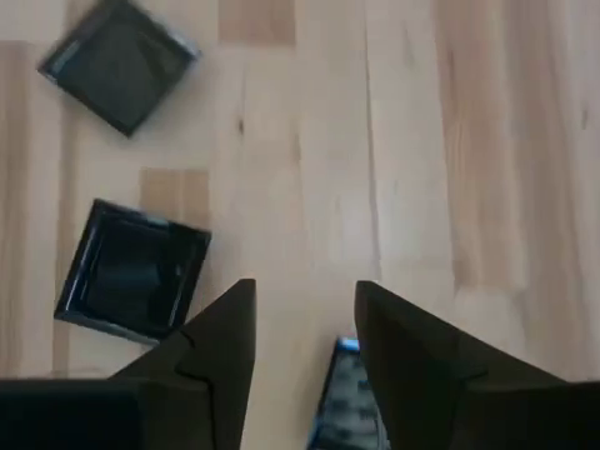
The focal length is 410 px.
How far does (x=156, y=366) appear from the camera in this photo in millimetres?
60

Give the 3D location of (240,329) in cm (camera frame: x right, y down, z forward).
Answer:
(-1.2, 2.0, 7.8)

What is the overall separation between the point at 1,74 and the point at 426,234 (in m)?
0.26

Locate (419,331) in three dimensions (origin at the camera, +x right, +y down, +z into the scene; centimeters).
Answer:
(2.2, 2.0, 7.6)

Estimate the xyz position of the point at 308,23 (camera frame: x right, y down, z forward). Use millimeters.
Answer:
(5, -122, 248)

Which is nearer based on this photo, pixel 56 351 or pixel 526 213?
pixel 56 351

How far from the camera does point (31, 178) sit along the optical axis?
21.2 cm

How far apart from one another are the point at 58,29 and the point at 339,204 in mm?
191

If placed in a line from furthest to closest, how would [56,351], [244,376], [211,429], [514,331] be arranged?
1. [514,331]
2. [56,351]
3. [244,376]
4. [211,429]

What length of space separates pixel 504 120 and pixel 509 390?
9.65 inches

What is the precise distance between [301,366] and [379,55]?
18.9 cm

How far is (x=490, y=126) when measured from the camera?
10.13 inches

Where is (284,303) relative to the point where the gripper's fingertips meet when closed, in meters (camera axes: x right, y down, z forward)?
(-0.011, 0.024, 0.115)

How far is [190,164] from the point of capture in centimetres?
22.6

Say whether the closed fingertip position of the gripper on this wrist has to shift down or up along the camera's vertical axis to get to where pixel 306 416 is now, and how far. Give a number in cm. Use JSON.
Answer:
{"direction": "down", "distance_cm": 8.4}

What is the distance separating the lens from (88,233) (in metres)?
0.20

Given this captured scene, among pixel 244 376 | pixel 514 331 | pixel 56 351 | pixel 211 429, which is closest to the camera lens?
pixel 211 429

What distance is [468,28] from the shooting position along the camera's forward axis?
26.4 cm

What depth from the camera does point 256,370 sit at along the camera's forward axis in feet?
0.71

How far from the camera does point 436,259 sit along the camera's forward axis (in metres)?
0.24

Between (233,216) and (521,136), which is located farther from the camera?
(521,136)

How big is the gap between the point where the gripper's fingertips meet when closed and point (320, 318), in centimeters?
12.2

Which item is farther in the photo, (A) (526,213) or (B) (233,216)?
(A) (526,213)

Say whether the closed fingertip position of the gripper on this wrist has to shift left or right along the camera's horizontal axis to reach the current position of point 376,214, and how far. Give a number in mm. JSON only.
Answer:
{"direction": "right", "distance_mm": 42}

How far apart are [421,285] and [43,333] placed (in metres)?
0.21

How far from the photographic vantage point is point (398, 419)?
8.2 cm

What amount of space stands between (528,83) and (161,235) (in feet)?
0.79
